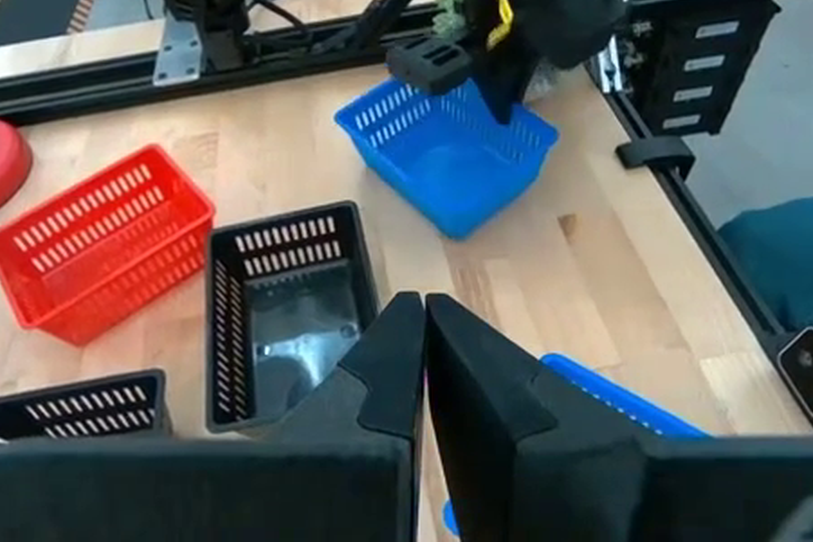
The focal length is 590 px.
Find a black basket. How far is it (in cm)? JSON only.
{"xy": [291, 296], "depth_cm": 43.9}
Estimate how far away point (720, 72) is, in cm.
67.5
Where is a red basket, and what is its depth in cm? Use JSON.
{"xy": [103, 247], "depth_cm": 49.2}
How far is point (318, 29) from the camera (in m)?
0.653
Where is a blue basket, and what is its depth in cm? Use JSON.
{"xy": [460, 162], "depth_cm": 50.8}
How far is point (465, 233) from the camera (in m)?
0.453
